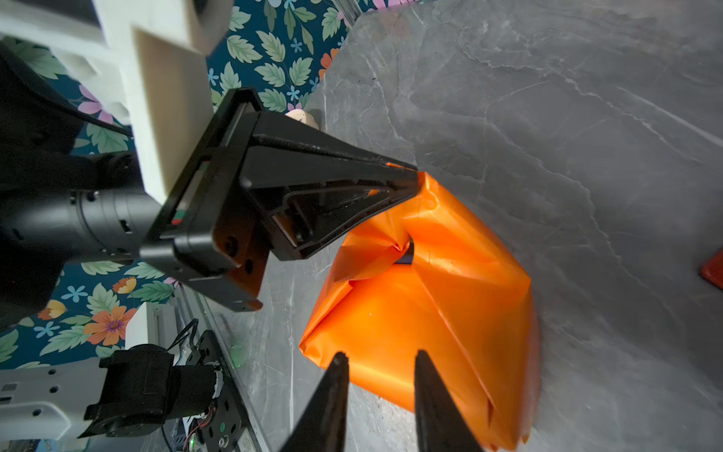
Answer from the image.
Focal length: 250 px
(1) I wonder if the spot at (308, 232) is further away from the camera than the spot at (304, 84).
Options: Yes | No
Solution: No
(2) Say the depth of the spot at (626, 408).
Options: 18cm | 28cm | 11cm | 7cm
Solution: 18cm
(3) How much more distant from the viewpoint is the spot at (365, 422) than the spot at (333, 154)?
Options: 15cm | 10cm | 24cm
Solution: 15cm
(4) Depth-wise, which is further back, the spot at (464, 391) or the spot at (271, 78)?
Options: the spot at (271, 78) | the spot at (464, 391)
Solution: the spot at (271, 78)
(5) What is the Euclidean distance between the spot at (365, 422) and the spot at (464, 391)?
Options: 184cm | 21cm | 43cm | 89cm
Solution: 21cm
